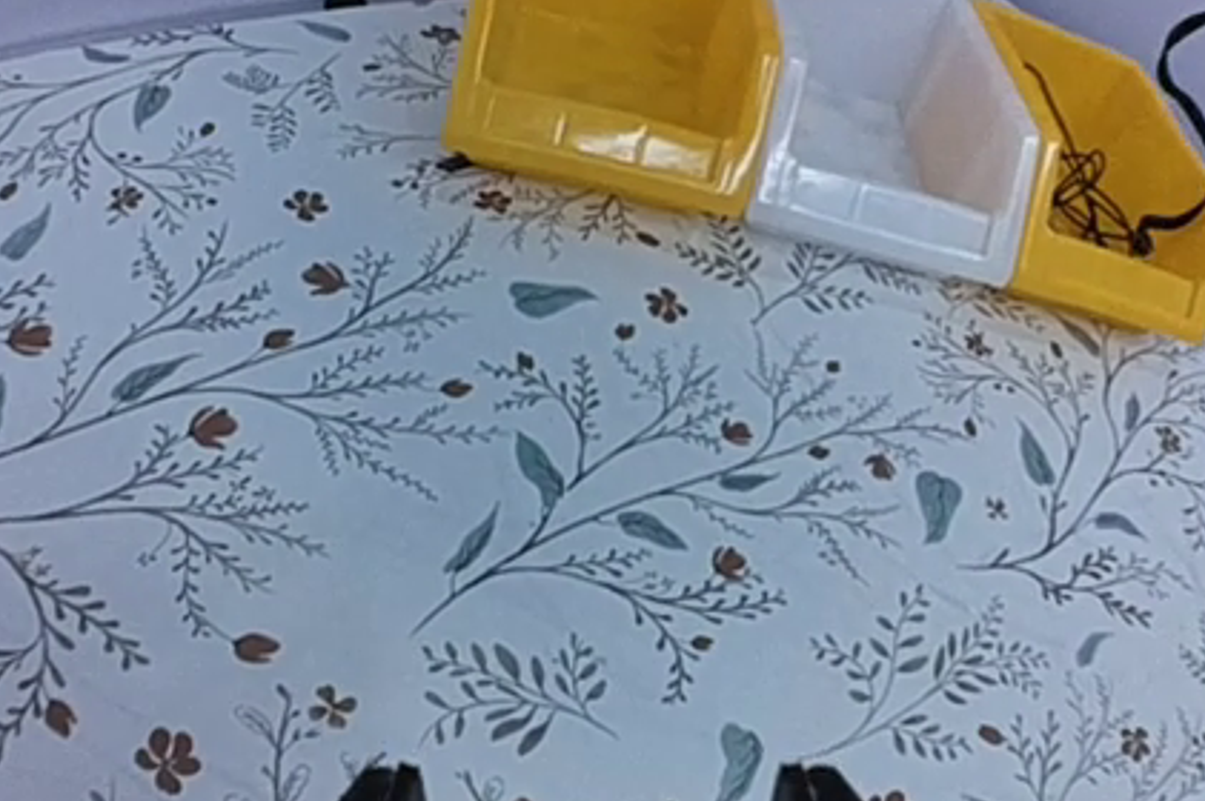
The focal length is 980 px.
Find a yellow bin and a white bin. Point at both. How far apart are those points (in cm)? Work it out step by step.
Yellow bin: at (622, 30), depth ≈ 49.4 cm
White bin: at (903, 141), depth ≈ 49.5 cm
Difference across the image ≈ 15.9 cm
Depth difference = 49.5 − 49.4 = 0.1 cm
Total distance = √(difference across the image² + depth difference²) = √(15.9² + 0.1²) = 15.9 cm
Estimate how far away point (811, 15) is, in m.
0.49
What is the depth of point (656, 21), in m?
0.49
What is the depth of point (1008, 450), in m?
0.36
